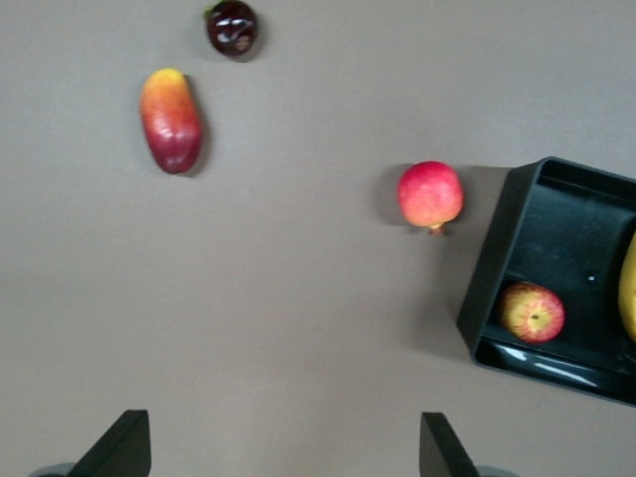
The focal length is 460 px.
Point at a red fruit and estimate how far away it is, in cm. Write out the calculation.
Pixel: (430, 192)
Opposite edges: (398, 197), (463, 197)
Apparent size = 463 - 398 = 65 px
Physical size ≈ 7.4 cm
Distance = focal length · physical size / apparent size = 460 · 7.4 / 65 = 52.4 cm
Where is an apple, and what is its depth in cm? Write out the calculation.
Pixel: (532, 313)
Opposite edges: (518, 337), (543, 287)
Apparent size = √((543 - 518)² + (337 - 287)²) = 56 px
Physical size ≈ 6.6 cm
Distance = focal length · physical size / apparent size = 460 · 6.6 / 56 = 54.2 cm
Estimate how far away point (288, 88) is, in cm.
56.6
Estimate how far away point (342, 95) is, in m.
0.56
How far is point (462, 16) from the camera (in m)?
0.55
